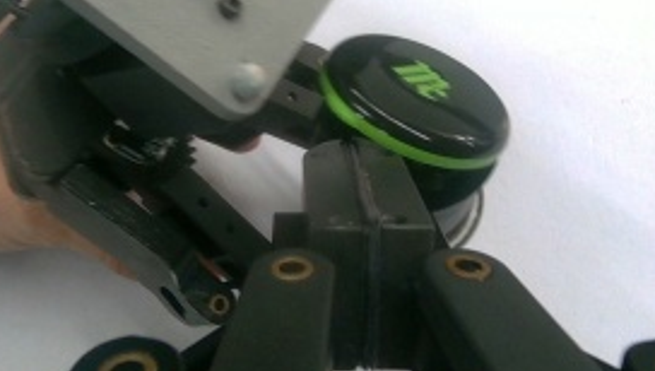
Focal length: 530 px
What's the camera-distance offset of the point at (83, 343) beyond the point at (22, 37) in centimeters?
by 9.6 cm
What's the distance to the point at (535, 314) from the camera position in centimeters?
Somewhere near 6.2 cm.
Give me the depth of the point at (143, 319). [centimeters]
Depth: 20.6 cm.
